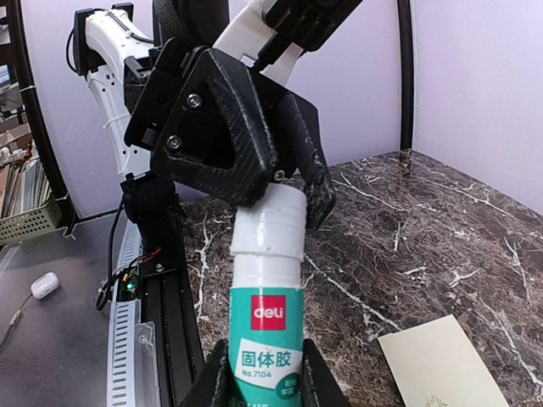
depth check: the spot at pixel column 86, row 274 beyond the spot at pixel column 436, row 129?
Nope.

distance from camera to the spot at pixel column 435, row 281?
0.357 m.

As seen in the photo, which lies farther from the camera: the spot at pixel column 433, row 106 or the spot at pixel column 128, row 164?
The spot at pixel column 433, row 106.

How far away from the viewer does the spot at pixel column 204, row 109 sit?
0.123 m.

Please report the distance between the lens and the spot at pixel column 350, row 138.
0.807 m.

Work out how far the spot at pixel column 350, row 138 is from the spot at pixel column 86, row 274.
0.748 m.

